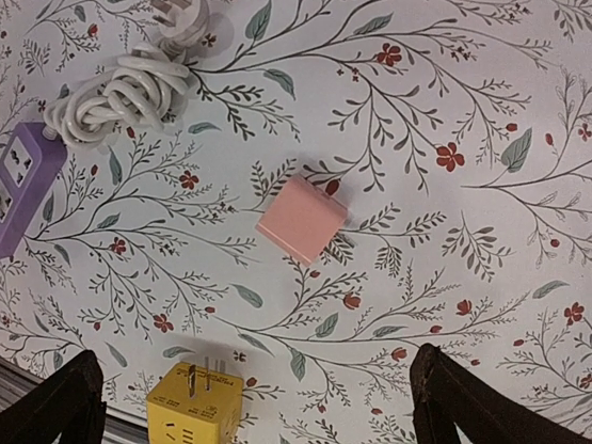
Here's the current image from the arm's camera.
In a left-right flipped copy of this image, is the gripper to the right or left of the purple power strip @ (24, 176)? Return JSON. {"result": "left"}
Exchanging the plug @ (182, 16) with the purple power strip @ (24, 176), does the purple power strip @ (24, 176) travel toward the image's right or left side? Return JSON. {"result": "right"}
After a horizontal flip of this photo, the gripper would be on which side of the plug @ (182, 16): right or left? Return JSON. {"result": "left"}
